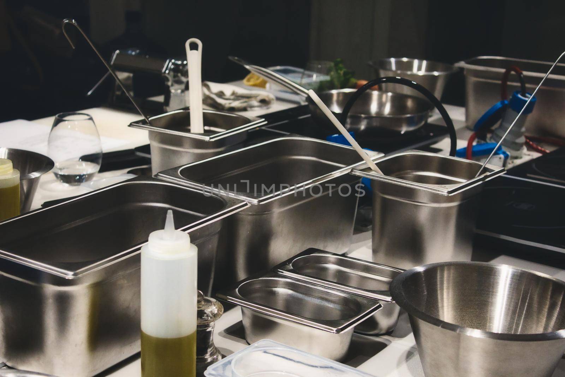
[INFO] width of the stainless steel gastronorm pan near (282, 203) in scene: 0.2 meters
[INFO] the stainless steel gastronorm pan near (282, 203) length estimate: 0.3 meters
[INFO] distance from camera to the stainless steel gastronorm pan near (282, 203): 1.4 meters
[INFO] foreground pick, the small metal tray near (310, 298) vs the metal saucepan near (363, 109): the small metal tray
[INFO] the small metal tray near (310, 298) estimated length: 0.2 meters
